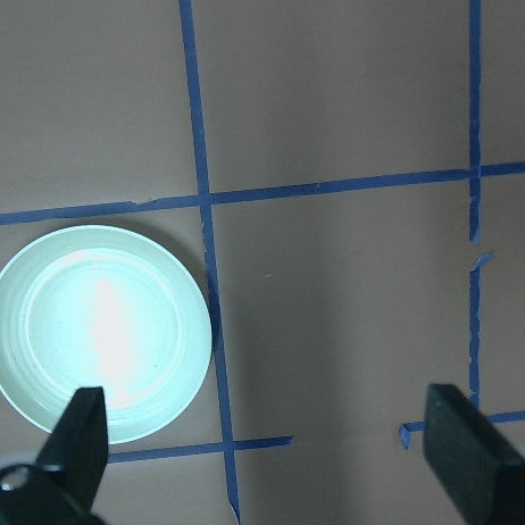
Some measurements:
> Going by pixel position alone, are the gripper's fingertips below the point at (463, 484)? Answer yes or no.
no
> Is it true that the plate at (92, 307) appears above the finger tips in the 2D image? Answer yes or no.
yes
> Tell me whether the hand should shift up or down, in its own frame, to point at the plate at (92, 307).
down
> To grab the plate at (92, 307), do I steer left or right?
left
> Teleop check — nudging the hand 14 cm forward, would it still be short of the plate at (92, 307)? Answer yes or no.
yes
